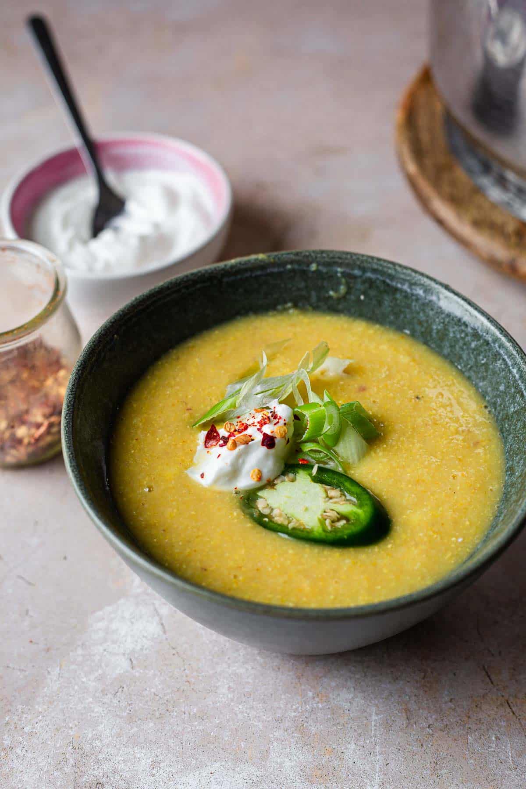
Measured along its longest side, the dollop of yogurt near (135,229) is about 8.4 centimetres.
Measured along its longest side, the sliced jalapeno near (318,507) is about 4.9 centimetres.
Measured from the camera, the farther of the black spoon near (89,150) and the sliced green onion near (267,386) is the black spoon.
The sliced jalapeno near (318,507) has a width of 2.4 centimetres.
